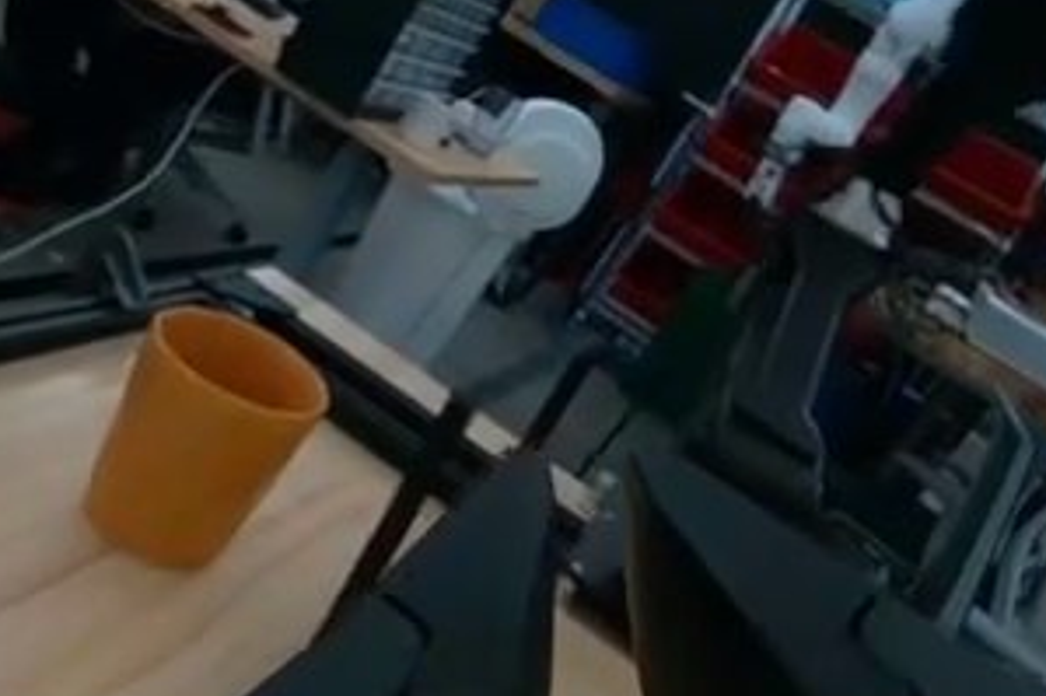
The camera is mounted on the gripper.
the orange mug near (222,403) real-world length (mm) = 121
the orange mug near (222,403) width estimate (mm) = 76
